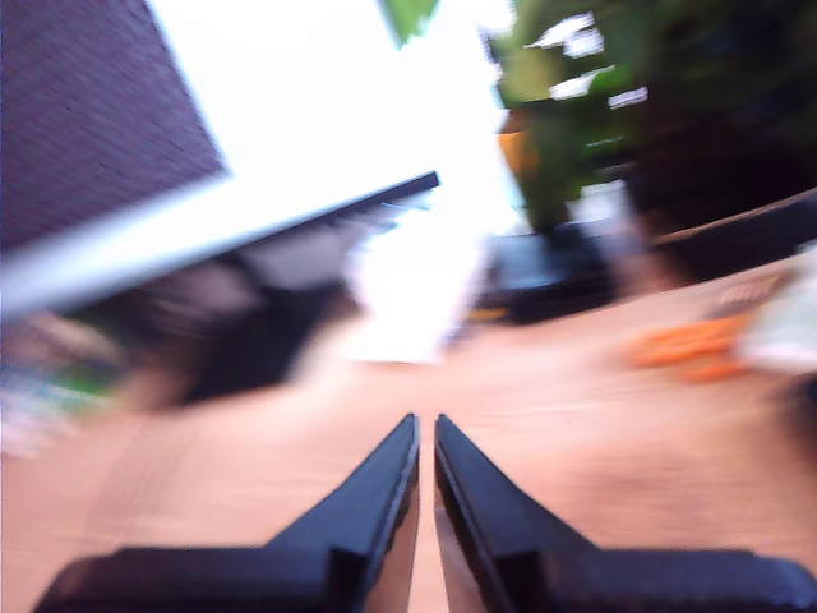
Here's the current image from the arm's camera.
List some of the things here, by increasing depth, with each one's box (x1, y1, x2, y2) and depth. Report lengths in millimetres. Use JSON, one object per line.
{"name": "orange-handled tool", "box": [628, 314, 751, 382], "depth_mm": 324}
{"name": "green plant", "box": [489, 0, 817, 231], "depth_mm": 349}
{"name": "black plastic object", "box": [656, 195, 817, 281], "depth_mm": 366}
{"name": "black plastic object", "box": [479, 223, 617, 324], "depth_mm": 428}
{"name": "white plastic bag", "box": [346, 202, 488, 363], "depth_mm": 464}

